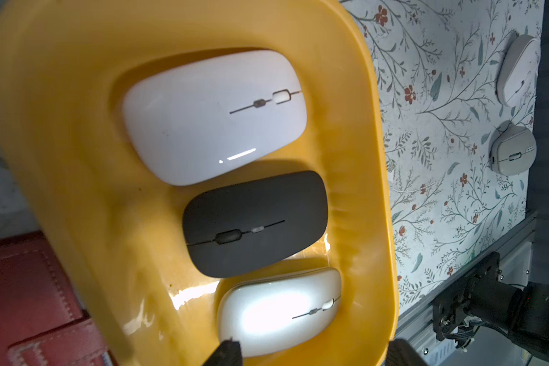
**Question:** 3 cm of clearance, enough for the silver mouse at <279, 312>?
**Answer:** No

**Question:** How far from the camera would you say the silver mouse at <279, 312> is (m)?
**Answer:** Around 0.179 m

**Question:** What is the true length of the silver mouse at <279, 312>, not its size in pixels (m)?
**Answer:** Around 0.104 m

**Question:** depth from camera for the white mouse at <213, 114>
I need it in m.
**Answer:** Around 0.134 m

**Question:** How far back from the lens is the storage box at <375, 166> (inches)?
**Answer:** Around 6.4 in

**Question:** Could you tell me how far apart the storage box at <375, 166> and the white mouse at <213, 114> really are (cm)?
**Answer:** Around 10.3 cm

